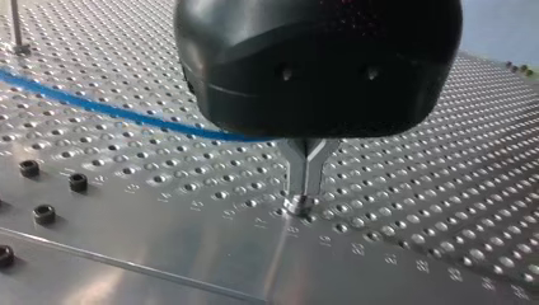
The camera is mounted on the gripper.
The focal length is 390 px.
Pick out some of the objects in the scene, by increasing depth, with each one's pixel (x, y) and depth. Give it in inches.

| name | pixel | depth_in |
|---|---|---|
| black screw | [6, 254] | 6.8 |
| black screw | [43, 214] | 7.9 |
| black screw | [78, 182] | 8.7 |
| black screw | [28, 168] | 8.8 |
| metal post | [18, 47] | 13.9 |

